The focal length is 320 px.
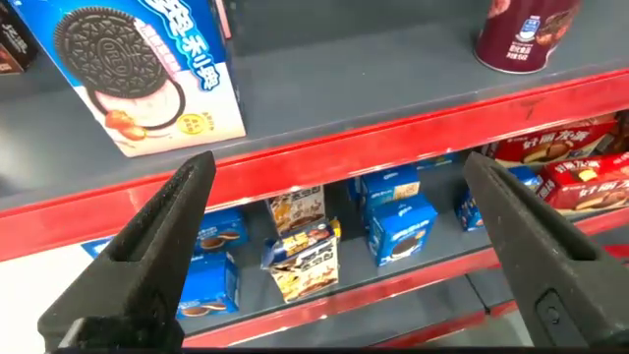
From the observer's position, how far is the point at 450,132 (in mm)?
276

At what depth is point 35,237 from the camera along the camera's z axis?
0.232 meters

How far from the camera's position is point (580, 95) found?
0.948 feet

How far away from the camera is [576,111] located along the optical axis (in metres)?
0.296

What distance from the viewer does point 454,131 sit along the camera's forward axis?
0.276m
